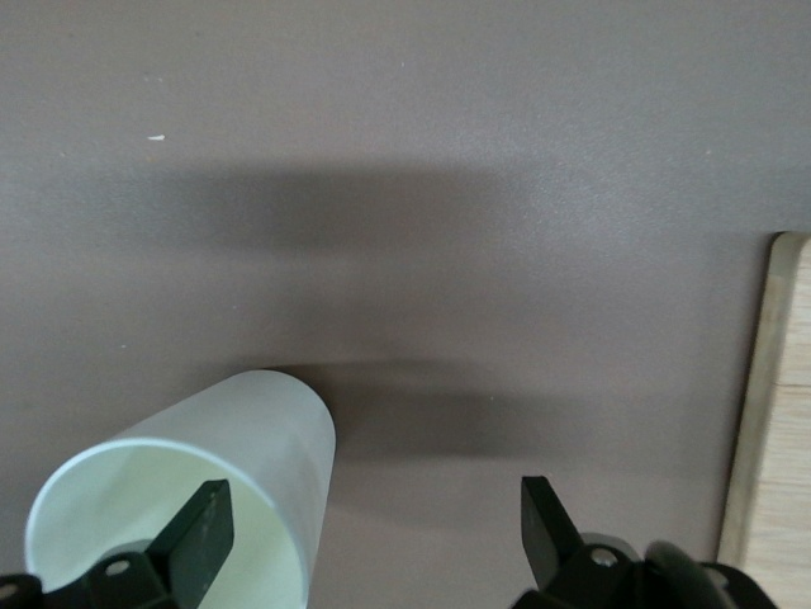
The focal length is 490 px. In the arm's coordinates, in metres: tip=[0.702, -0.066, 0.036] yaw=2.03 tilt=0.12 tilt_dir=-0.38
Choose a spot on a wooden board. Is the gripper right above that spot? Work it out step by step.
Wooden board: at (773, 419)
Where the gripper would land: (389, 435)
Offset right in the image ~ 0.140 m
Offset up in the image ~ 0.015 m
Image right, in the arm's axes = (cos(yaw), sin(yaw)) = (cos(2.03), sin(2.03)) = (-0.443, 0.896)
Image up, in the arm's axes = (-sin(yaw), cos(yaw)) = (-0.896, -0.443)
Move = offset right * image right + offset up * image up = 0.140 * (-0.443, 0.896) + 0.015 * (-0.896, -0.443) = (-0.075, 0.119) m
Goal = tip + move = (0.702, -0.066) + (-0.075, 0.119) = (0.627, 0.053) m
Distance to move = sqrt((-0.075)**2 + 0.119**2) = 0.141 m
Lined up (within 0.02 m)? 0.141 >= 0.02, so no
